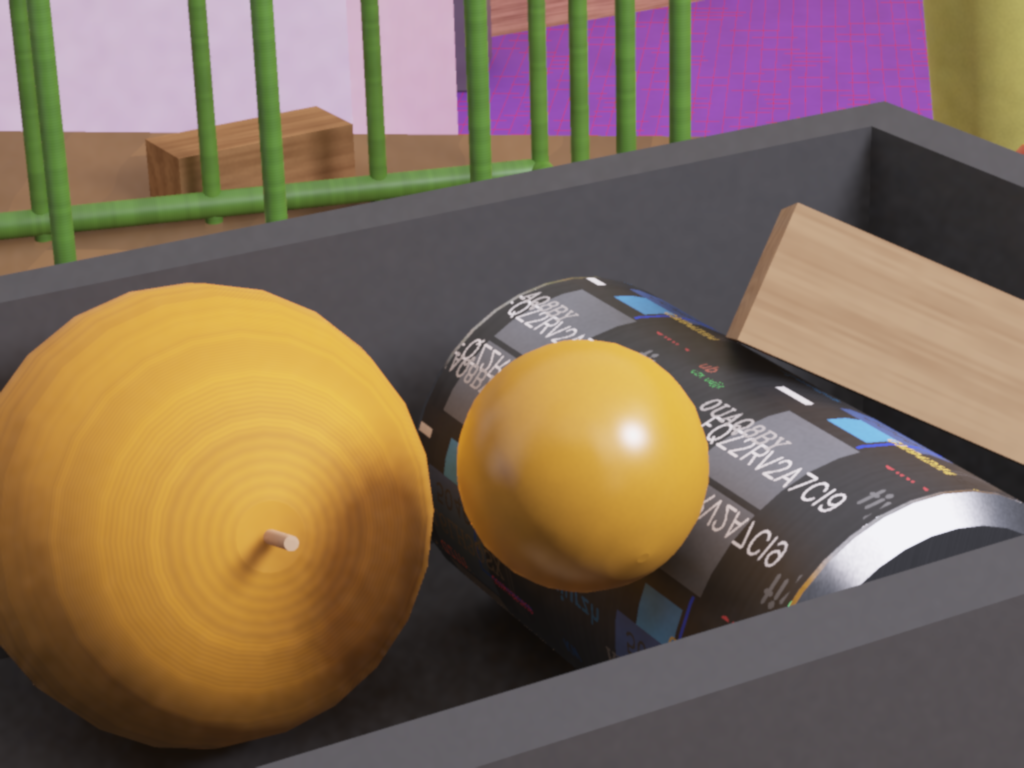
(1) what is distance of the spot at x=815, y=51 to the camera
Solution: About 3.559 m from the camera.
(2) Could you estimate how far the ball located at x=582, y=466 is from the camera?
Solution: The camera is 0.366 m from the ball located at x=582, y=466.
(3) How far is the spot at x=910, y=100 from the spot at x=815, y=51?
Solution: Roughly 0.281 m in a straight line.
(4) distance camera the spot at x=423, y=463
Solution: I'd say 0.430 m.
(5) How much distance separates the camera from the block located at x=305, y=153?
Solution: 0.736 m, roughly.
(6) By what amount is the spot at x=19, y=720 deeper than the spot at x=721, y=601?
Solution: It's 0.070 m farther away.
(7) The spot at x=431, y=633 is how far from the camera?
Solution: Roughly 0.476 m from the viewpoint.
(8) Is the spot at x=910, y=100 less than 6 m out from the lens? (Y/N)
Solution: Y
